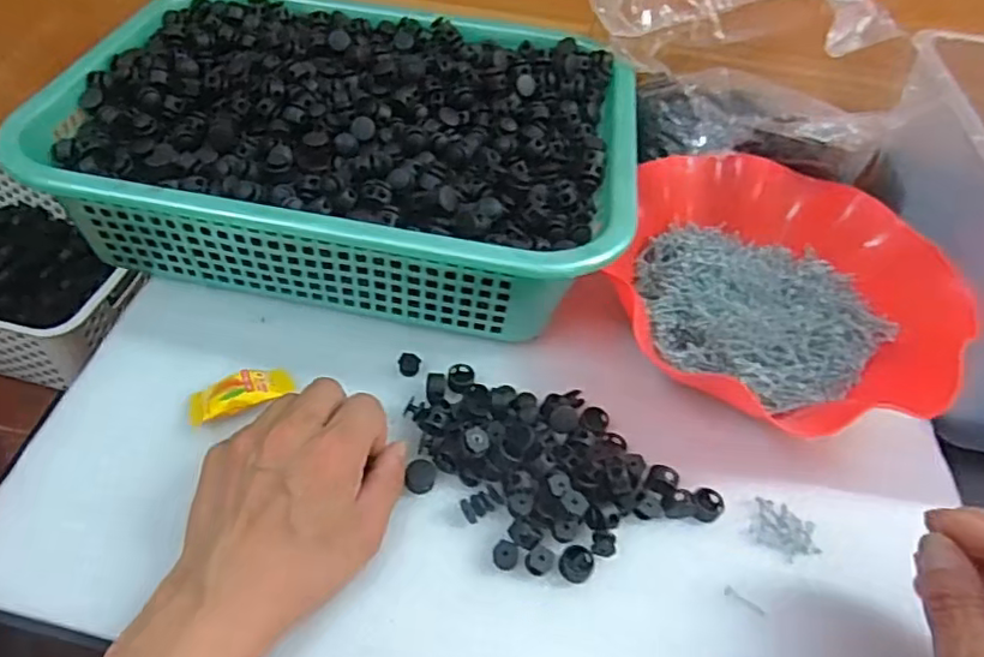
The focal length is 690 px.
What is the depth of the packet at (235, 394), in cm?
40.4
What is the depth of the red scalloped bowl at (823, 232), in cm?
45.0
